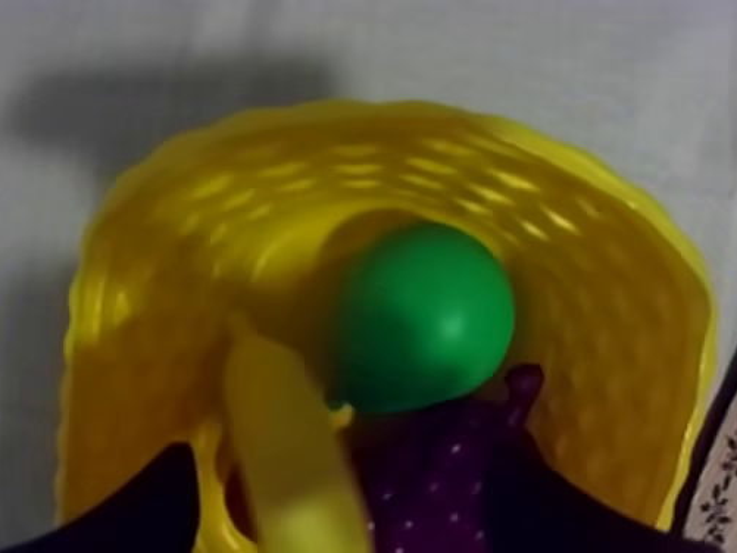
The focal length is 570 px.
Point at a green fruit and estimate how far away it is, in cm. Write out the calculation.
Position in the image: (425, 314)
Edge pixels: (418, 408), (435, 223)
Size in pixels = √((435 − 418)² + (408 − 223)²) = 186 px
Actual size ≈ 7.1 cm
Depth = focal length × actual size ÷ size in pixels = 570 × 7.1 ÷ 186 = 21.8 cm
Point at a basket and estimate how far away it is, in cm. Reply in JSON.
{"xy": [237, 219], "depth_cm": 20.7}
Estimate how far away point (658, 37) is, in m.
0.24
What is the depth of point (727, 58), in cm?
24.3
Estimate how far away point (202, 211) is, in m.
0.19
